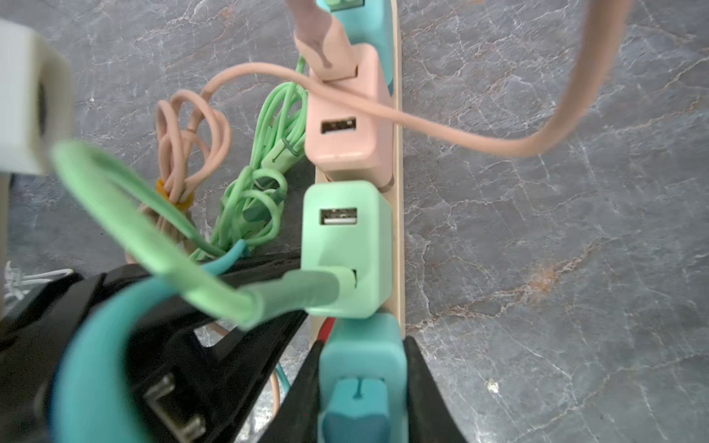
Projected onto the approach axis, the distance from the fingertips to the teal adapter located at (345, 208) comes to 0.4 in.
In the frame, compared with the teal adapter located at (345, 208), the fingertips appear lower.
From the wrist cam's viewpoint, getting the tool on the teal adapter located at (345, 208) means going up.
